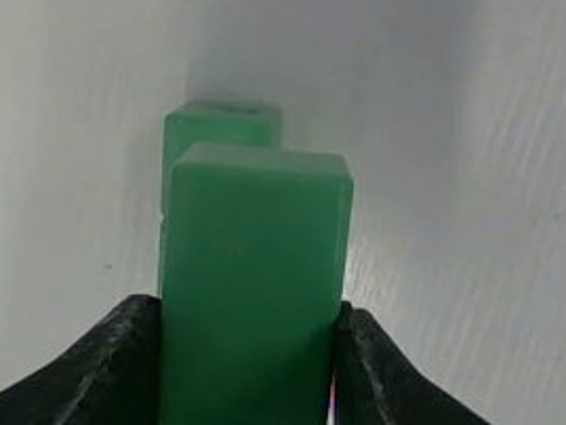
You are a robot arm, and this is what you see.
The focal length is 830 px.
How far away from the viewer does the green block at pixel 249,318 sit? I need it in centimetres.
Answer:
13.8
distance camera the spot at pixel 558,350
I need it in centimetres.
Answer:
26.4
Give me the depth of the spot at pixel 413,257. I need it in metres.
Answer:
0.260
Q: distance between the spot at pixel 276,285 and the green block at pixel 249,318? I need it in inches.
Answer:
0.3
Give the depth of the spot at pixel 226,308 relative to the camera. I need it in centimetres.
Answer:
13.8
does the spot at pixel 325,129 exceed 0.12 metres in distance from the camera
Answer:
Yes
